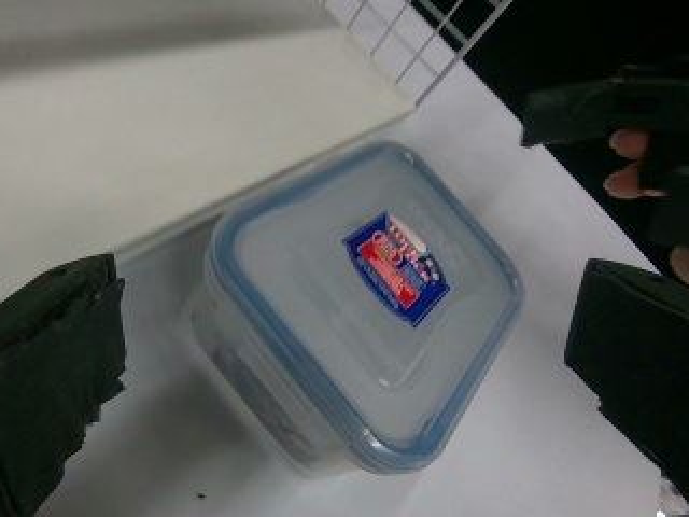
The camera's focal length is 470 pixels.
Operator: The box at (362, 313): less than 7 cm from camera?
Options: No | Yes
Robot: No
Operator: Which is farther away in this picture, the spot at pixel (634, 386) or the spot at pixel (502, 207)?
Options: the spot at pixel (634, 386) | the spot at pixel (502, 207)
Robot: the spot at pixel (502, 207)
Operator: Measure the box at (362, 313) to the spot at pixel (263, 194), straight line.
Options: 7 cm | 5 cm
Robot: 5 cm
